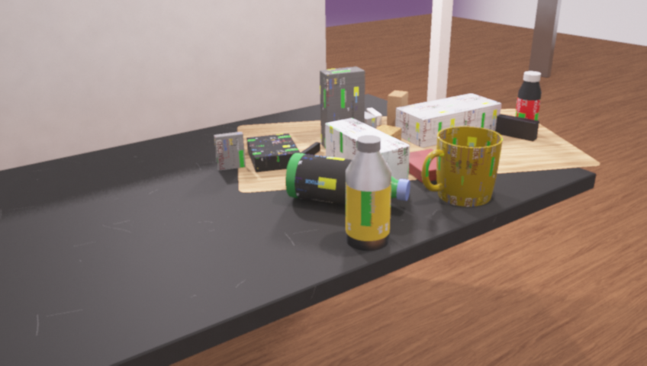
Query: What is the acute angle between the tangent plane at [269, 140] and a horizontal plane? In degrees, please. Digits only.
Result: 0
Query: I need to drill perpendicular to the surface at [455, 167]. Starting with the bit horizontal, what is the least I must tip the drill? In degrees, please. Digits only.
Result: 3
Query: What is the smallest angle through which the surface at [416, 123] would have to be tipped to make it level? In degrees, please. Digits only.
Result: 90
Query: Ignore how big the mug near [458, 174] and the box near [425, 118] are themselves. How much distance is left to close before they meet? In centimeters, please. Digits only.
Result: 16
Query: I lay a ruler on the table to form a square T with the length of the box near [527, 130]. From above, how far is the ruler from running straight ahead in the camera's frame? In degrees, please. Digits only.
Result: 39
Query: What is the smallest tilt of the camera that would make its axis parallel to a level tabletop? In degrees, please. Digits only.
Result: 24
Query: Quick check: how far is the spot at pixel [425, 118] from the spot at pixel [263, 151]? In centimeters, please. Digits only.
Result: 30
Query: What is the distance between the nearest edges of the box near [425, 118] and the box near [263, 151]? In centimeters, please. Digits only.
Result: 22
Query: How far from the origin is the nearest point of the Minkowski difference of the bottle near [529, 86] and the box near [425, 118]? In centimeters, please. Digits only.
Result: 3
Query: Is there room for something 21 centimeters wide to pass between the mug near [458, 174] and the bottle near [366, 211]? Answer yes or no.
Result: no
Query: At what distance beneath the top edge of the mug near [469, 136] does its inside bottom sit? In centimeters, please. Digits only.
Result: 9
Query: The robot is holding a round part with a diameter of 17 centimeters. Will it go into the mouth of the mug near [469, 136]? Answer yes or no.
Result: no
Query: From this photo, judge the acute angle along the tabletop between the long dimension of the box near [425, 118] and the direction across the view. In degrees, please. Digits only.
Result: 29
